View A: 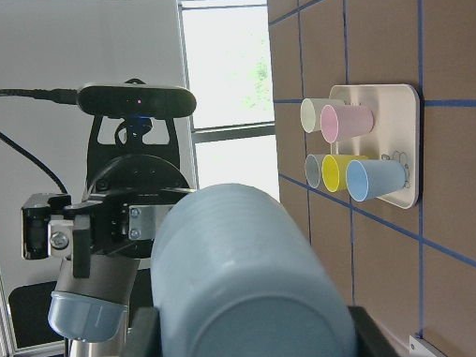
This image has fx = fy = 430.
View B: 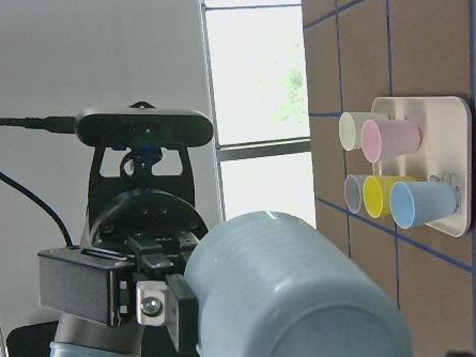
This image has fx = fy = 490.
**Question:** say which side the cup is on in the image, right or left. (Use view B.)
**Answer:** right

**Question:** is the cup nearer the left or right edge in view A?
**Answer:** right

